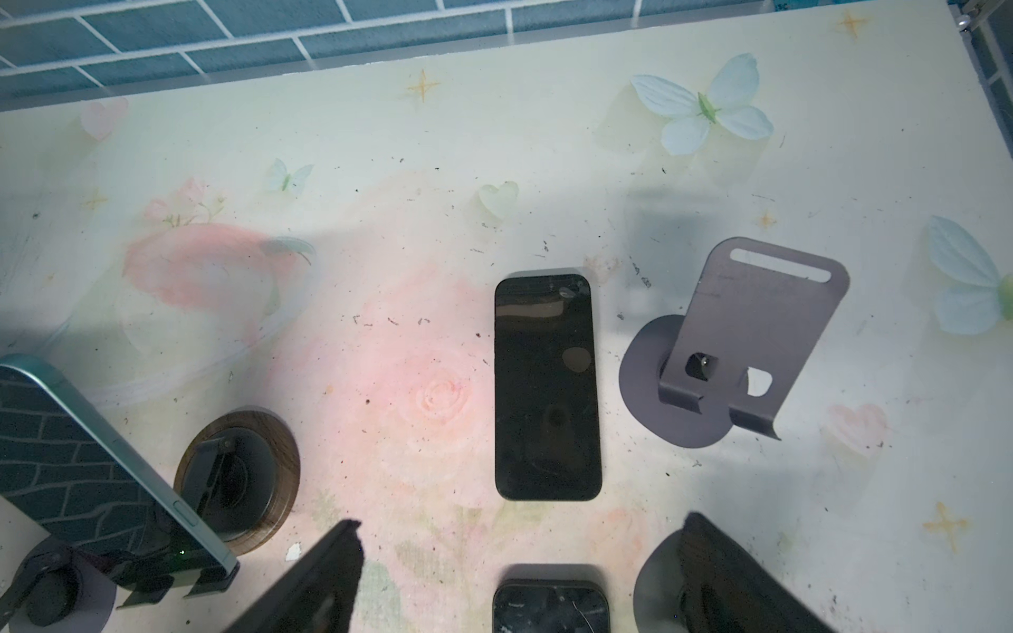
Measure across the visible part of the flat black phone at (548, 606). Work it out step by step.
Real span ≈ 7.1 cm
Edges: (492, 606), (609, 606)
Span in pixels = 609 − 492 = 117 px
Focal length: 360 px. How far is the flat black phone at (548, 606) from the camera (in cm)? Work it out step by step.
Distance = focal length × real span ÷ span in pixels = 360 × 7.1 ÷ 117 = 21.8 cm
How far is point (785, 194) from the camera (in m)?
0.279
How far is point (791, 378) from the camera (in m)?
0.178
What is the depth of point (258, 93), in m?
0.354
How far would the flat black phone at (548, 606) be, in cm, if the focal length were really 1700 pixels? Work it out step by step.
Distance = focal length × real span ÷ span in pixels = 1700 × 7.1 ÷ 117 = 103.2 cm
